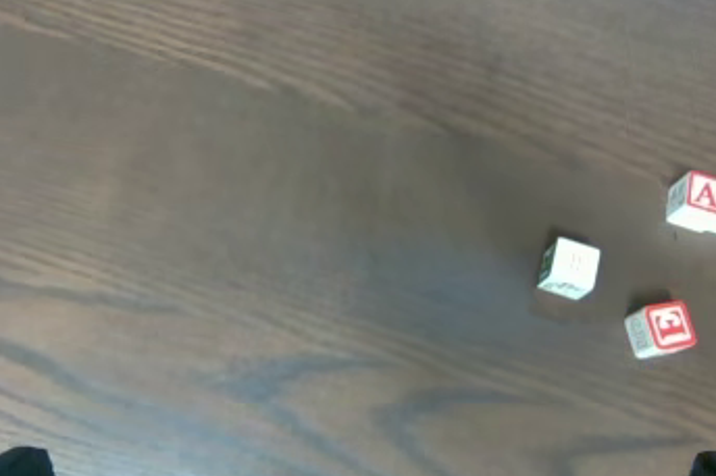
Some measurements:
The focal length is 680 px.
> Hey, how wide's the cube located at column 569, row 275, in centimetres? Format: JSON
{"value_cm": 3.5}
